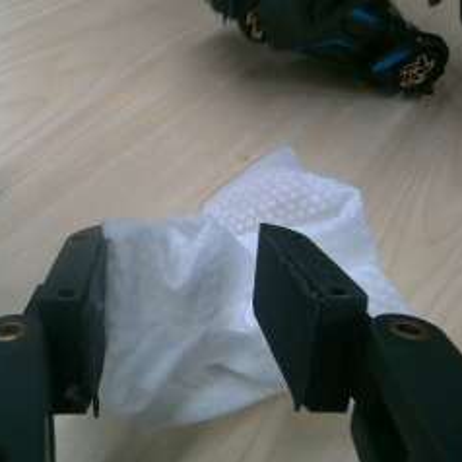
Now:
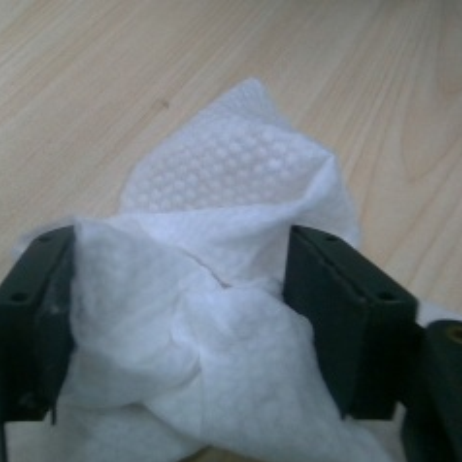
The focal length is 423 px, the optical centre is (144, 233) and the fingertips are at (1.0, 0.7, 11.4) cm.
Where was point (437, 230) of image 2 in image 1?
[448, 282]
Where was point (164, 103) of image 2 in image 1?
[245, 157]
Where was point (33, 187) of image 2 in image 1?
[145, 204]
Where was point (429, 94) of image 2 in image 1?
[446, 182]
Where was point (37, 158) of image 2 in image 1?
[148, 182]
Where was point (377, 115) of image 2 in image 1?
[406, 192]
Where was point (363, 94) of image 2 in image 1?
[396, 174]
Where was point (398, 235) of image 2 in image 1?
[418, 282]
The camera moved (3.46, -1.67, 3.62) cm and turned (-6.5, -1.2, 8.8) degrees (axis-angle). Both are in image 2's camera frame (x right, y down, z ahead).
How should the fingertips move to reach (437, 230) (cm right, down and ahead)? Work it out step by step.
In image 1: (448, 282)
Lens distortion: small
Without the rotation = (448, 282) rotated by (6.5, 1.2, -8.8) degrees = (462, 186)
Disparity in y = 186 − 230 = -44 px
Pixels from centre = 186 − 233 = -47 px
Depth = (focal length × move down − pixels from centre × move ahead) / disparity = (423 × (-1.67) − (-47) × 3.62) / (-44) = (-706.41 − (-170.14)) / (-44) = -536.27 / (-44) = 12.2 cm
Right of the camera ≈ 8.6 cm
Down from the camera ≈ -0.1 cm
From the fingertips = (right, down, depth) − fingertips = (8.6, -0.1, 12.2) − (1.0, 0.7, 11.4) = (7.6, -0.8, 0.8) cm
If I closed now, would that point be between the fingertips? no
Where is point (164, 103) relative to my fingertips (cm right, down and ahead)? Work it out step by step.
In image 1: (245, 157)
Lens distortion: small
Without the rotation = (245, 157) rotated by (6.5, 1.2, -8.8) degrees = (240, 90)
Disparity in x = 240 − 164 = 76 px
Pixels from centre = 240 − 144 = 96 px
Depth = (focal length × move right − pixels from centre × move ahead) / disparity = (423 × 3.46 − 96 × 3.62) / 76 = (1463.58 − 347.52) / 76 = 1116.06 / 76 = 14.7 cm
Right of the camera = (x − centre x) × depth / focal length = (164 − 144) × 14.7 / 423 = 0.7 cm
Down from the camera = (y − centre y) × depth / focal length = (103 − 233) × 14.7 / 423 = -4.5 cm
From the fingertips = (right, down, depth) − fingertips = (0.7, -4.5, 14.7) − (1.0, 0.7, 11.4) = (-0.3, -5.2, 3.3) cm
If I closed now, would that point be between the fingertips? no
